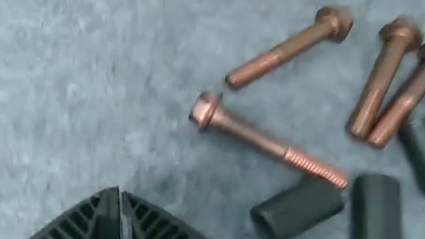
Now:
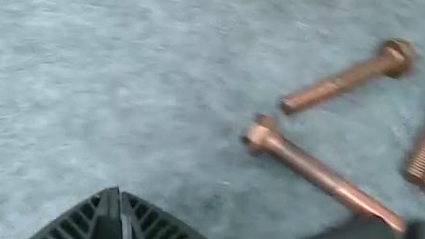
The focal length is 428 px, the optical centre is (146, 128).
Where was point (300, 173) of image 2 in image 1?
[248, 145]
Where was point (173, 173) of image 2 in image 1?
[126, 159]
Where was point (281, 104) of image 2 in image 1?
[226, 80]
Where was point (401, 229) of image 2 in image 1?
[346, 184]
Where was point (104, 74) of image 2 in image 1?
[51, 72]
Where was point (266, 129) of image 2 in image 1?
[212, 106]
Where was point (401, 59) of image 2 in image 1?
[336, 25]
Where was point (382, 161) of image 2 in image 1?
[328, 124]
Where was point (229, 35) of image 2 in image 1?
[172, 20]
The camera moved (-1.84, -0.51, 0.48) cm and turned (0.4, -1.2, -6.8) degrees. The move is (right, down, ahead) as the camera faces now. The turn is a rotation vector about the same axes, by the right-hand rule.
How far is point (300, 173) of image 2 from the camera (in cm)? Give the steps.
Match in image 1: (248, 145)
Lens distortion: small
Without the rotation = (248, 145) rotated by (-0.4, 1.2, 6.8) degrees = (255, 161)
Shift in x = 255 − 300 = -45 px
Pixels from centre = 255 − 146 = 109 px
Depth = (focal length × move right − pixels from centre × move ahead) ÷ shift = (428 × (-1.84) − 109 × 0.48) ÷ (-45) = (-787.52 − 52.32) ÷ (-45) = -839.84 ÷ (-45) = 18.7 cm
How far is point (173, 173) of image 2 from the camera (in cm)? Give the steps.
Match in image 1: (126, 159)
Lens distortion: small
Without the rotation = (126, 159) rotated by (-0.4, 1.2, 6.8) degrees = (131, 160)
Shift in x = 131 − 173 = -42 px
Pixels from centre = 131 − 146 = -15 px
Depth = (focal length × move right − pixels from centre × move ahead) ÷ shift = (428 × (-1.84) − (-15) × 0.48) ÷ (-42) = (-787.52 − (-7.2)) ÷ (-42) = -780.32 ÷ (-42) = 18.6 cm
